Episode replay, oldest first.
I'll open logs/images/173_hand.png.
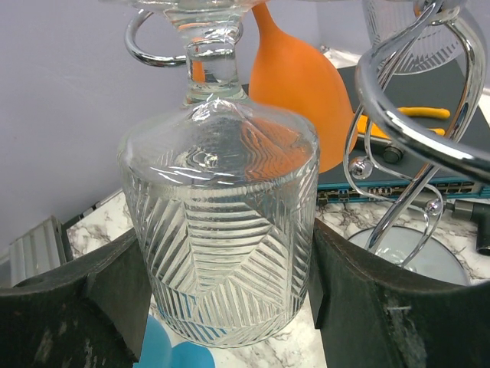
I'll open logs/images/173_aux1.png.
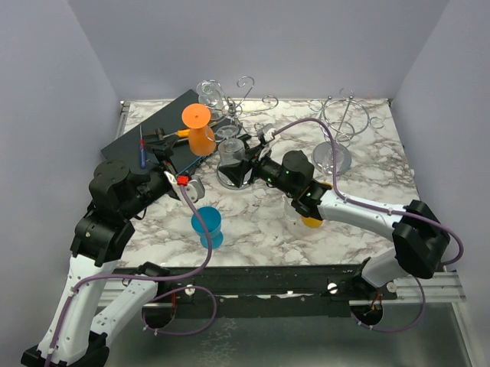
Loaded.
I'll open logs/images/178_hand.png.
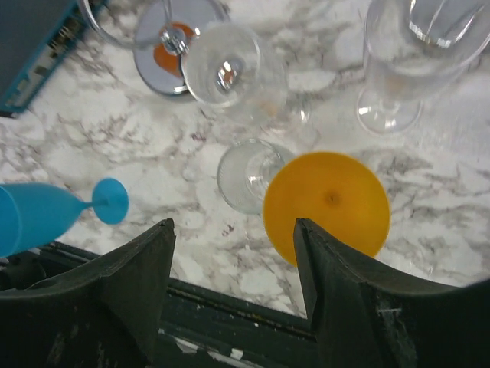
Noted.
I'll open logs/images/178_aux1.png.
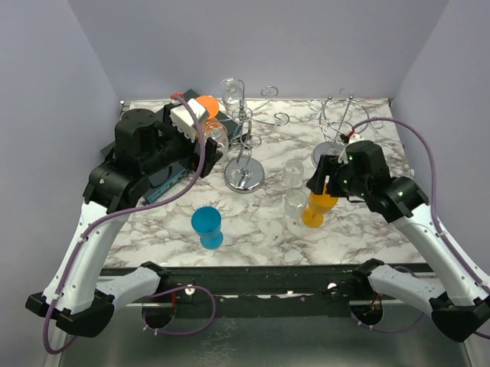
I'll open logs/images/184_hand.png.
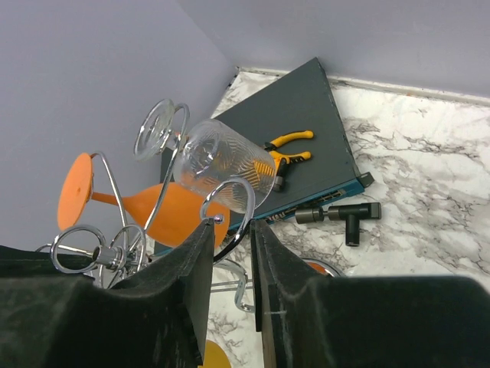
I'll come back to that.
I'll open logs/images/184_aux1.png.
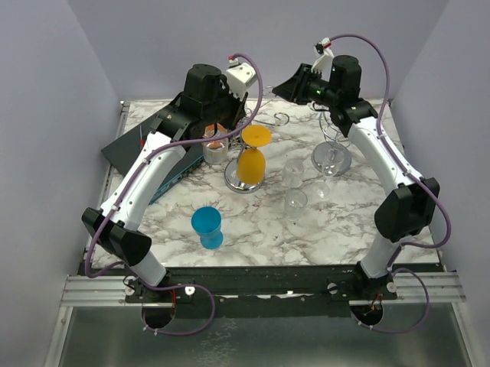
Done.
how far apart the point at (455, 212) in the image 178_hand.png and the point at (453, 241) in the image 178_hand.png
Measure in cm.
3.1cm.
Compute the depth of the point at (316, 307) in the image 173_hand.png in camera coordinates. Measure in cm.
13.1cm.
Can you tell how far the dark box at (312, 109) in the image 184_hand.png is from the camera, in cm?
53.6cm.
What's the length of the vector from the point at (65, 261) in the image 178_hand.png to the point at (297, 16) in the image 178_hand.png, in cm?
53.0cm.
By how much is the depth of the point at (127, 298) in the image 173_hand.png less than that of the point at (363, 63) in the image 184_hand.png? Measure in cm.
41.7cm.
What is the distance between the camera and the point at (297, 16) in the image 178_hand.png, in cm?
35.8cm.
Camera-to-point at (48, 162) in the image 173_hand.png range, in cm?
54.8cm.
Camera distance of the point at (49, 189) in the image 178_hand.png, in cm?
35.7cm.
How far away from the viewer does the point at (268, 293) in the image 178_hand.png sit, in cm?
39.2cm.
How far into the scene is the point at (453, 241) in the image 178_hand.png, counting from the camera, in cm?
31.6cm.
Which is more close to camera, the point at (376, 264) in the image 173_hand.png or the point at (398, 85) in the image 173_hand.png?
The point at (376, 264) in the image 173_hand.png.
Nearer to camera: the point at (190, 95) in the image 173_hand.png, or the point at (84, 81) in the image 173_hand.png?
The point at (190, 95) in the image 173_hand.png.
